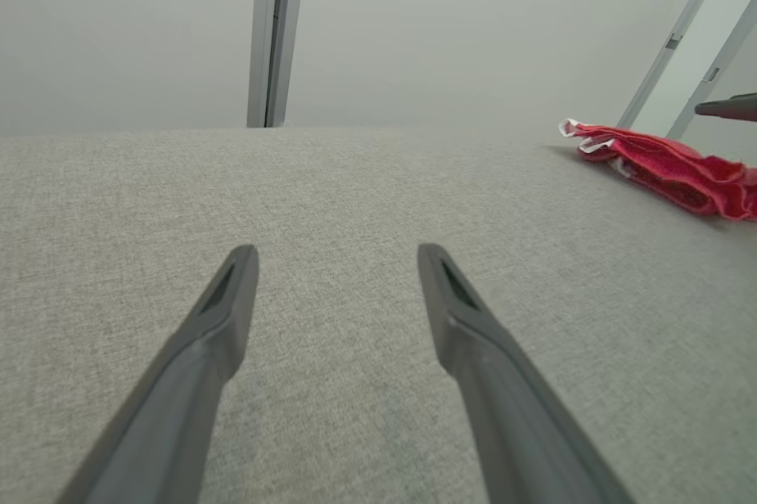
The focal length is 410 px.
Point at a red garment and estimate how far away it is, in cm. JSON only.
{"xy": [713, 186], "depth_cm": 32.1}
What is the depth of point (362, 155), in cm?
31.0
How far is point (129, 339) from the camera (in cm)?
13.6
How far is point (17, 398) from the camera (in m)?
0.114
